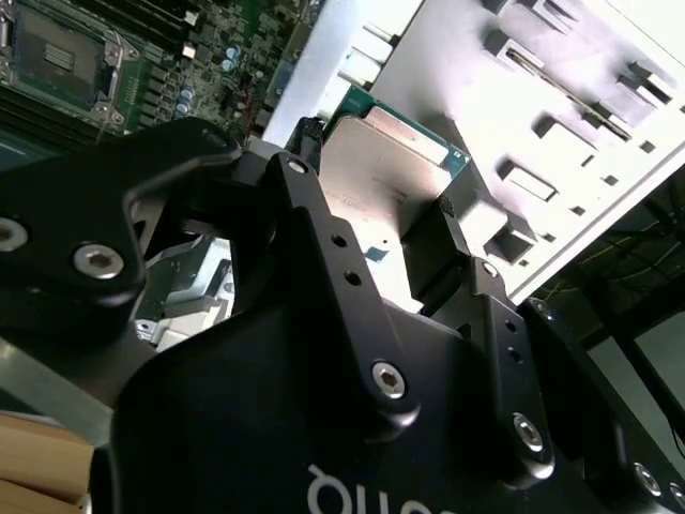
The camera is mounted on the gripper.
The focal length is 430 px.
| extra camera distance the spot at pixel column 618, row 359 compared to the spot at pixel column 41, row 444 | 0.705 m |
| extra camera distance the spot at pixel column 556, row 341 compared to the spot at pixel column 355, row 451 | 0.051 m |
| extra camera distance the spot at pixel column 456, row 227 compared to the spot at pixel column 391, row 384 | 0.077 m |
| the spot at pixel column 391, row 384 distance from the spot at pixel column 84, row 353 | 0.047 m |
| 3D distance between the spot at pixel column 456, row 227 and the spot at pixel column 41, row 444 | 1.204 m |
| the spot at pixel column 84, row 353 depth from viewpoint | 0.063 m |
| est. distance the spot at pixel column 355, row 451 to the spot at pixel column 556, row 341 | 0.076 m |
